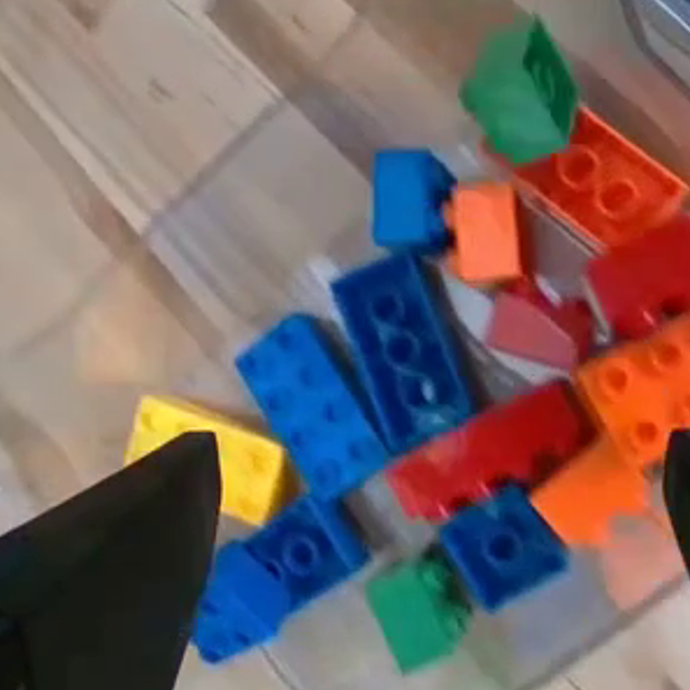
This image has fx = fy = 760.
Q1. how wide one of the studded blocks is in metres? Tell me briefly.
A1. About 0.033 m.

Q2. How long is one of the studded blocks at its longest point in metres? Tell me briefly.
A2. close to 0.063 m

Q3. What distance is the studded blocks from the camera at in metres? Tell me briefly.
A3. 0.256 m from the camera.

